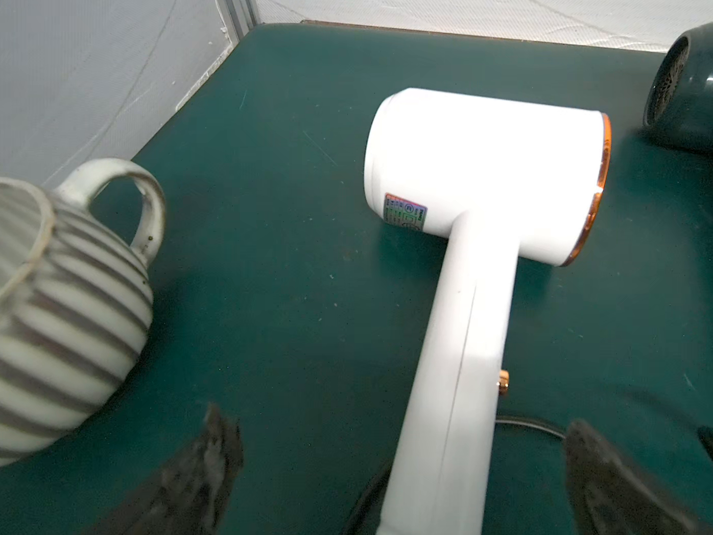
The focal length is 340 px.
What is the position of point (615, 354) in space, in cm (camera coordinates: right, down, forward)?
(12.6, 4.0, 15.5)

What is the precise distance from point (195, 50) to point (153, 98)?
79 millimetres

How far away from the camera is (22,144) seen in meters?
0.28

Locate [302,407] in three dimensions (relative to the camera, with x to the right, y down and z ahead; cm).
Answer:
(-2.3, 5.9, 16.5)

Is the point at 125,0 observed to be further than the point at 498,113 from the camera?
Yes

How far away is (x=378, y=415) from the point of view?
6.19 inches

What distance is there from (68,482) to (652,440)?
0.25 meters

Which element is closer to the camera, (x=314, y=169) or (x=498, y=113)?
(x=498, y=113)

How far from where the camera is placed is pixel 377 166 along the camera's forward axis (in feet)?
0.54

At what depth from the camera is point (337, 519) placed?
139 millimetres

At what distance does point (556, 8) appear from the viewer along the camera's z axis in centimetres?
29.9

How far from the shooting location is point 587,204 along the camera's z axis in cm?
13.4

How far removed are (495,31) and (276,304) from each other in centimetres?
33.9

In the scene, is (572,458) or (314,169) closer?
(572,458)

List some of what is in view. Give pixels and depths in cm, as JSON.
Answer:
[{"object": "white hair dryer", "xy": [481, 163], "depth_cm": 14.7}]

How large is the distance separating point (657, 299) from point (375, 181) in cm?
16.0

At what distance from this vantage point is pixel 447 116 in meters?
0.16

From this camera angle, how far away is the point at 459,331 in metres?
0.12
